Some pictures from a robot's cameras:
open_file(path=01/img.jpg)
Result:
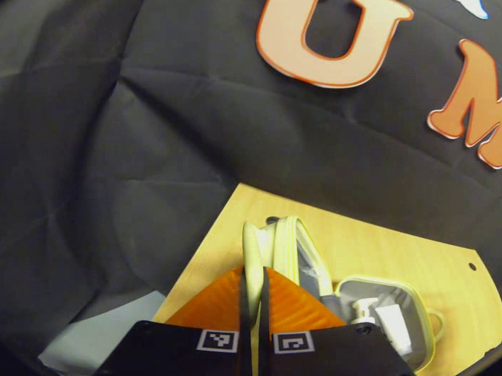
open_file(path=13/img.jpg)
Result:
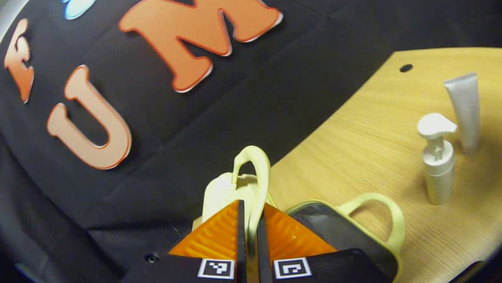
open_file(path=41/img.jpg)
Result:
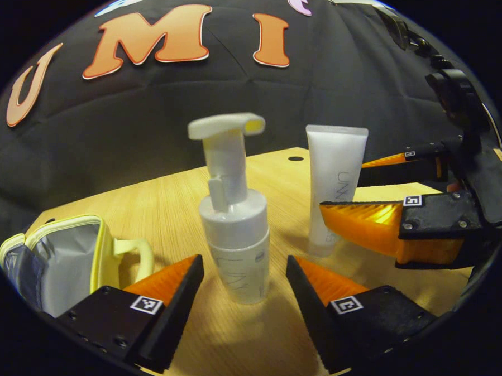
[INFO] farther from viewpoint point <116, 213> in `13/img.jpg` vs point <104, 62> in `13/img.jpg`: point <116, 213> in `13/img.jpg`
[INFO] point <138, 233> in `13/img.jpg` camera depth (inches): 24.3
